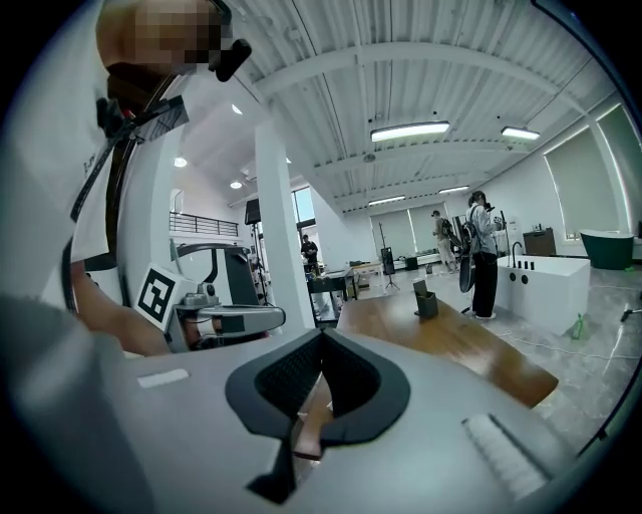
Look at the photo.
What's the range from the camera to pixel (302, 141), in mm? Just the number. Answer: 1933
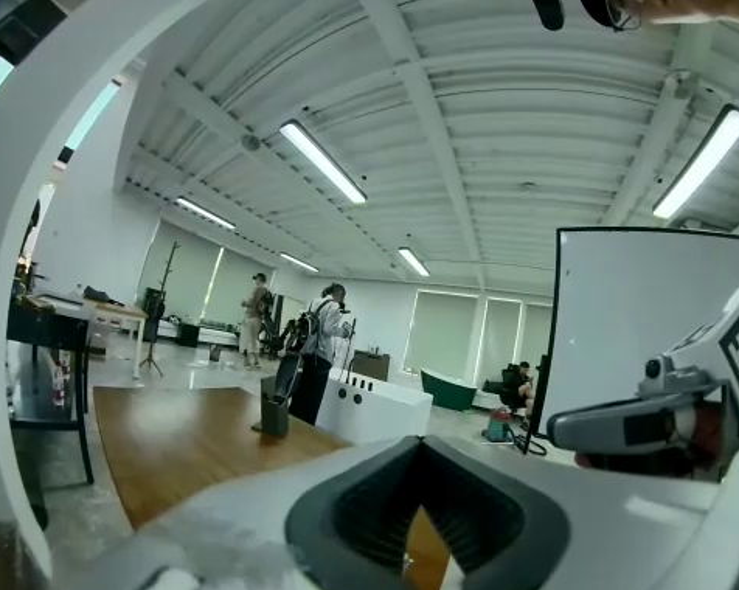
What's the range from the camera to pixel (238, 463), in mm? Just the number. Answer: 423
